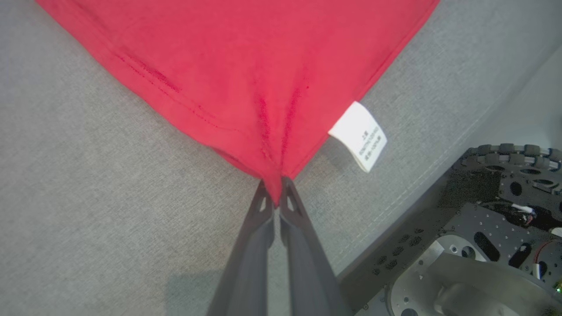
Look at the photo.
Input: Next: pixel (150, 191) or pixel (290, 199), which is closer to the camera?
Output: pixel (290, 199)
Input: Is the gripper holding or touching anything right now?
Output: Yes, it is pinching a corner of the red fabric.
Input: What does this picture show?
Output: A robot gripper's two dark fingers are pinching a piece of red fabric over a grey surface.
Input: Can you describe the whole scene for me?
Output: A piece of red fabric with a white tag on its edge lies on a plain grey surface, and two dark gripper fingers reach in from the bottom to its pointed end. At the lower right there is dark and metallic machinery with round holes and a toothed or ridged black part.
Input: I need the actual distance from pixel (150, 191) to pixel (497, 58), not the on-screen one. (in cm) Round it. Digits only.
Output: 29
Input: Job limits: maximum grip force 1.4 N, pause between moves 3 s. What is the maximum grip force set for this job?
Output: 1.4 N
